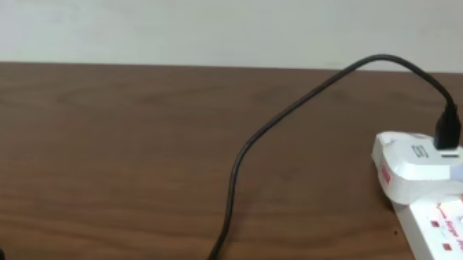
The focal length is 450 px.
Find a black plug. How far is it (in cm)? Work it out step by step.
Location: (448, 128)
Opposite edges: (447, 105), (447, 149)
Span in the image = 149 − 105 = 44 px
Physical span ≈ 3.4 cm
Distance from the camera = focal length × physical span / span in the image = 450 × 3.4 / 44 = 34.8 cm
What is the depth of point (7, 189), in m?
0.39
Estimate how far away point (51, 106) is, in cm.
52.1
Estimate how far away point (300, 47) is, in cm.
60.2
